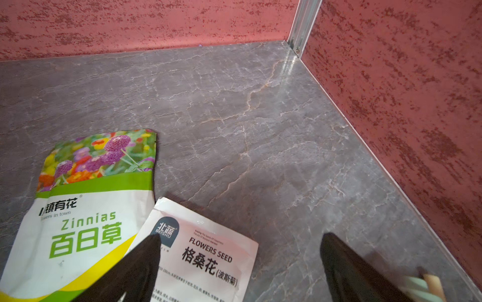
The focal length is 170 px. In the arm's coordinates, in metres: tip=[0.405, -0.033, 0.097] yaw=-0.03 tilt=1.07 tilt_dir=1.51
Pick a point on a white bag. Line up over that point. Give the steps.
White bag: at (206, 258)
Where the gripper would land: (234, 256)
Gap right in the picture ~ -0.025 m
Gap up in the picture ~ -0.002 m
Picture right, in the arm's axes = (cos(yaw), sin(yaw)) = (cos(-0.03), sin(-0.03)) = (1.000, -0.030)
Picture up, in the arm's axes = (-sin(yaw), cos(yaw)) = (0.030, 1.000)
Move = gap right * picture right + gap up * picture up = -0.025 * (1.000, -0.030) + (-0.002) * (0.030, 1.000) = (-0.025, -0.001) m
Target = tip + move = (0.405, -0.033) + (-0.025, -0.001) = (0.380, -0.034) m
Distance to move = sqrt((-0.025)**2 + (-0.001)**2) = 0.025 m
Lined up before moving (within 0.02 m)? 0.025 >= 0.02, so no
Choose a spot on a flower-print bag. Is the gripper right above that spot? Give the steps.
Flower-print bag: at (85, 209)
Where the gripper would land: (234, 256)
Gap right in the picture ~ -0.149 m
Gap up in the picture ~ 0.035 m
Picture right, in the arm's axes = (cos(yaw), sin(yaw)) = (cos(-0.03), sin(-0.03)) = (1.000, -0.030)
Picture up, in the arm's axes = (-sin(yaw), cos(yaw)) = (0.030, 1.000)
Move = gap right * picture right + gap up * picture up = -0.149 * (1.000, -0.030) + 0.035 * (0.030, 1.000) = (-0.148, 0.039) m
Target = tip + move = (0.405, -0.033) + (-0.148, 0.039) = (0.257, 0.006) m
Distance to move = sqrt((-0.148)**2 + 0.039**2) = 0.153 m
Lined up (within 0.02 m)? 0.153 >= 0.02, so no
